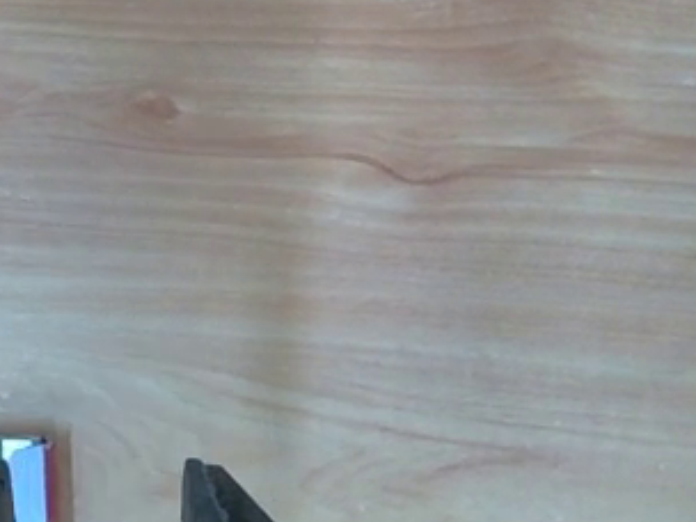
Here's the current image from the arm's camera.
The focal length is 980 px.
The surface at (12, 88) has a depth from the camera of 228 millimetres.
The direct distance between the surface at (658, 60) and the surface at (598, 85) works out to 12 millimetres.
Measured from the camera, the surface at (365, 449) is 236 millimetres away.
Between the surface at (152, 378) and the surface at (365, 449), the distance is 53 millimetres.
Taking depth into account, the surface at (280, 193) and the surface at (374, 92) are 30 millimetres apart.
